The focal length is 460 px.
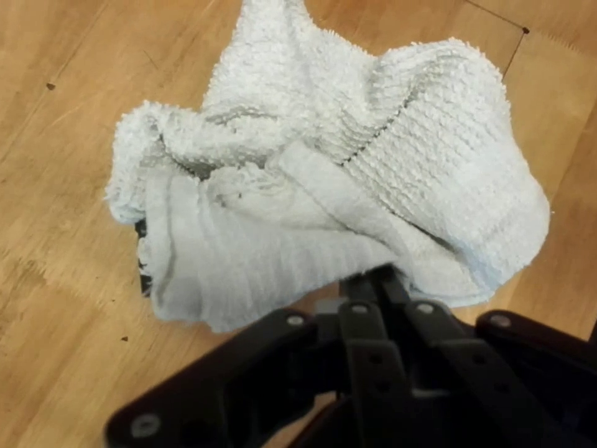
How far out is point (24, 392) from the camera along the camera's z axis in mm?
304

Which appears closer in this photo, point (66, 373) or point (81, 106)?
point (66, 373)

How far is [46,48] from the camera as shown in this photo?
342 millimetres

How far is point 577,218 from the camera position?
366 millimetres

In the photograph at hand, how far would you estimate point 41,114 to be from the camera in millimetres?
334

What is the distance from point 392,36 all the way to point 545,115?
13.9 cm

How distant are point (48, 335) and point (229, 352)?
262 millimetres

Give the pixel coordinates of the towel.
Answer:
(321,124)

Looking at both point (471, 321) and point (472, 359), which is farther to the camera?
point (471, 321)

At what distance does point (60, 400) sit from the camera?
305 mm

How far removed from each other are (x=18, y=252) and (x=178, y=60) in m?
0.184

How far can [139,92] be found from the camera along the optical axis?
34.4 cm

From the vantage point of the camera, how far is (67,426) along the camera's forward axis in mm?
303

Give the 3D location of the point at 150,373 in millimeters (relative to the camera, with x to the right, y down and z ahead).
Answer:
(-103, 104, 314)

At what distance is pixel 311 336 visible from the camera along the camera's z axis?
4.72 inches

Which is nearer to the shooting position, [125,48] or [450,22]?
[125,48]

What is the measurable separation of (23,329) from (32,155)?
0.125 metres

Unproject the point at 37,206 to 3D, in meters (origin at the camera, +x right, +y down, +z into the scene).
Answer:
(-0.189, -0.012, 0.323)
